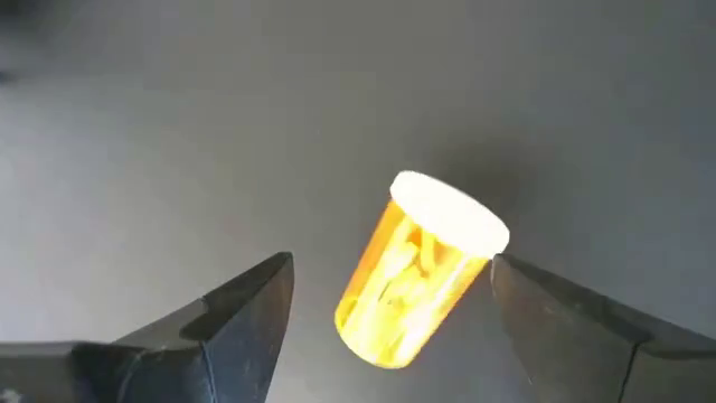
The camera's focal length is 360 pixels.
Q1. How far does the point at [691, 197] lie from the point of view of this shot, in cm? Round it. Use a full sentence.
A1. The point at [691, 197] sits 13 centimeters from the camera.

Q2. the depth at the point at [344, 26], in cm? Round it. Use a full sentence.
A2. The z-distance from the camera to the point at [344, 26] is 16 centimeters.

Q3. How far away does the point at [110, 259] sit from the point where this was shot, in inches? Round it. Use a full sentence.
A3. From the viewpoint of this photo, the point at [110, 259] is 9 inches away.

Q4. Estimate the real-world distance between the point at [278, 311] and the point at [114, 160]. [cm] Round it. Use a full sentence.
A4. From the point at [278, 311] to the point at [114, 160] it is 19 centimeters.

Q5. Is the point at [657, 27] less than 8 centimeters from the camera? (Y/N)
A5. N

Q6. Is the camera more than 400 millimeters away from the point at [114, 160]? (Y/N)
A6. N

